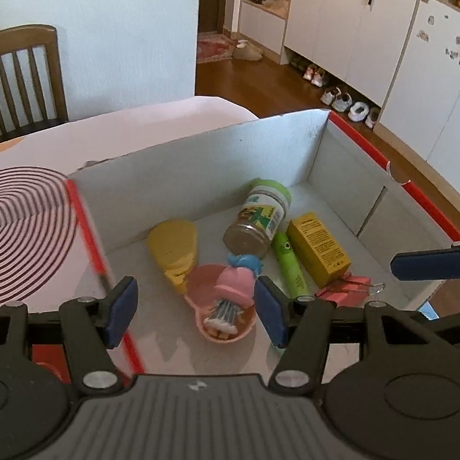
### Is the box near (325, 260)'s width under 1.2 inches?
nope

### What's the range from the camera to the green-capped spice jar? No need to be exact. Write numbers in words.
twelve inches

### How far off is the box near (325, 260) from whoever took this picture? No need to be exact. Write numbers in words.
eleven inches

